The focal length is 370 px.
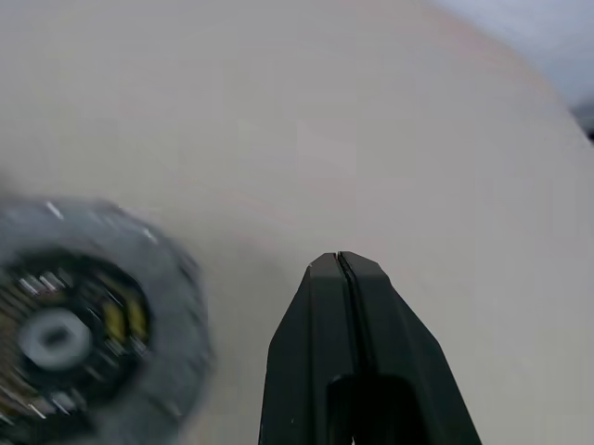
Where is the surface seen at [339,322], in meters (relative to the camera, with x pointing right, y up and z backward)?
(0.008, -0.018, -0.066)

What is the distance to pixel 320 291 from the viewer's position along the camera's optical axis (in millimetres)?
72

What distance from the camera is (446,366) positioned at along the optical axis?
0.202ft

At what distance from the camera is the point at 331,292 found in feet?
0.235

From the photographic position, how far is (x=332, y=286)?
7.3 centimetres

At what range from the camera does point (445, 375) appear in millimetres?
60

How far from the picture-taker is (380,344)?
0.202 feet

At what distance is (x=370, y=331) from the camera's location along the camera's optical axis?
64mm

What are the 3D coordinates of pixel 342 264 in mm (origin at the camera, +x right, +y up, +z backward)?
(11, -10, -84)

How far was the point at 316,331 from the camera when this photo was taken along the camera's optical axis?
6.4cm
